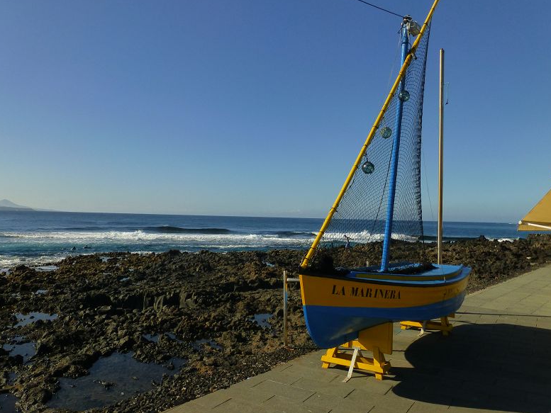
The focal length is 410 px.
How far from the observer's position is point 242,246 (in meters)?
37.7

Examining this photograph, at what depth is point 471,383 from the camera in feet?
15.9

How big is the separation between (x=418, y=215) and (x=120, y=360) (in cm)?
574

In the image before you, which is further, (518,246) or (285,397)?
(518,246)

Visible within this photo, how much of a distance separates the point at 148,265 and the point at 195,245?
665 inches

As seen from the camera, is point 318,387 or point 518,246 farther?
point 518,246

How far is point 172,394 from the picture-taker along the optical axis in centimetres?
472

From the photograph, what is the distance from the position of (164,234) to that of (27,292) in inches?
1540

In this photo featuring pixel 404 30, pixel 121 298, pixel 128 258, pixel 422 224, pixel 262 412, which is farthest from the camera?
pixel 128 258

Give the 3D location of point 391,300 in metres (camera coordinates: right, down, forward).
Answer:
(1.39, 1.14, 4.91)

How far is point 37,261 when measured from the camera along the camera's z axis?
78.5 ft

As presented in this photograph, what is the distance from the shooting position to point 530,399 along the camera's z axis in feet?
14.3

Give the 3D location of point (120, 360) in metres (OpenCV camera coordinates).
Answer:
(-2.52, 2.51, 6.64)

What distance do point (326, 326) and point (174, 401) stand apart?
6.20 ft

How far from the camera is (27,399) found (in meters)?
5.21

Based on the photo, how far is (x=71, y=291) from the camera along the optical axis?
13.5 metres

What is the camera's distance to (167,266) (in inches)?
776

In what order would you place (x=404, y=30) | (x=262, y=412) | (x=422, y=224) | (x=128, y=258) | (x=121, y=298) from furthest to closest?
1. (x=128, y=258)
2. (x=121, y=298)
3. (x=422, y=224)
4. (x=404, y=30)
5. (x=262, y=412)

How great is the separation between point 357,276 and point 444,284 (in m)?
1.54

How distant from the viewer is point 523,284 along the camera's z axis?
488 inches

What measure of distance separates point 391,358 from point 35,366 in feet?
18.1

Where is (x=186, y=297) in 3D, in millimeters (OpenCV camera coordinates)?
(-2427, 2491, 11150)

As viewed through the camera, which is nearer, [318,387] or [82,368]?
[318,387]
